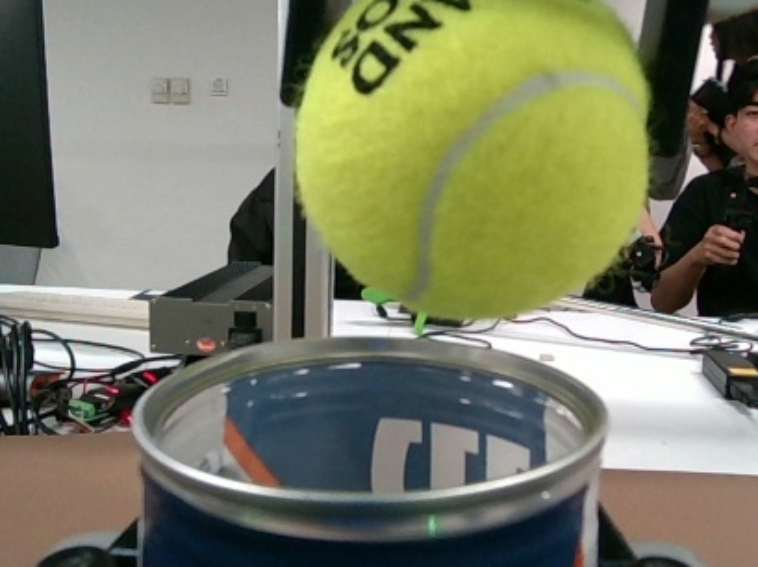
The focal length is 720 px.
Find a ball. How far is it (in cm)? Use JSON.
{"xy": [473, 141], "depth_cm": 12.2}
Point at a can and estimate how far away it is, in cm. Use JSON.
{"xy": [371, 508], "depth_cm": 8.1}
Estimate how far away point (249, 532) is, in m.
0.083
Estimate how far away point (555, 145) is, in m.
0.124
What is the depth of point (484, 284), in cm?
13.5
